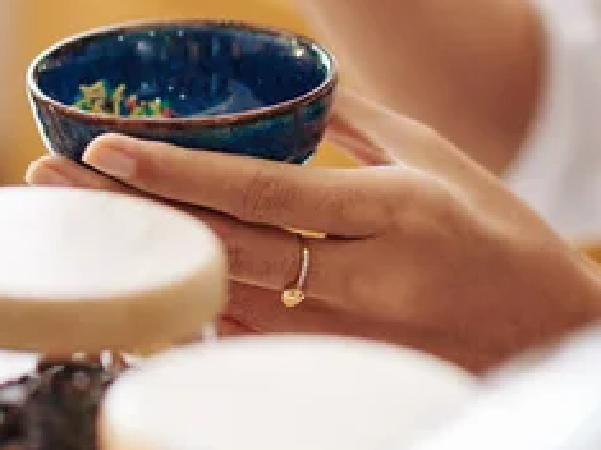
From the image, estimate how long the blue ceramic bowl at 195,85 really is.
about 4.1 inches
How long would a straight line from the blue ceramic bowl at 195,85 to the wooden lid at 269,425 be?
about 13.3 inches
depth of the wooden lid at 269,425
about 30.8 inches
